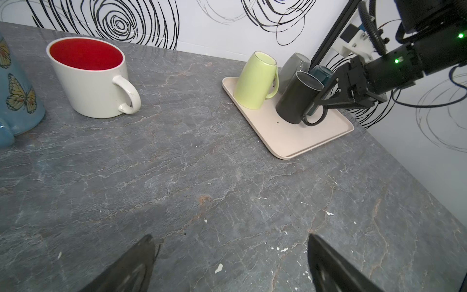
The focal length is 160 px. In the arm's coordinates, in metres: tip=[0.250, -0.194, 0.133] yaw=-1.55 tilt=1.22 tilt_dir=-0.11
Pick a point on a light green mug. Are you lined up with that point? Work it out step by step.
Light green mug: at (258, 74)
Where the gripper would land, going straight down: (193, 270)
Offset right in the picture ≈ 0.077 m
Offset up in the picture ≈ 0.326 m
Picture right, in the arm's axes = (cos(yaw), sin(yaw)) = (cos(-1.55), sin(-1.55)) = (0.021, -1.000)
Picture up, in the arm's axes = (-sin(yaw), cos(yaw)) = (1.000, 0.021)
Move = offset right × picture right + offset up × picture up = 0.077 × (0.021, -1.000) + 0.326 × (1.000, 0.021) = (0.328, -0.070) m
Goal = tip + move = (0.250, -0.194) + (0.328, -0.070) = (0.578, -0.264) m
Length of the move = √(0.328² + (-0.070)²) = 0.335 m
Lined up (within 0.02 m)? 0.335 ≥ 0.02, so no
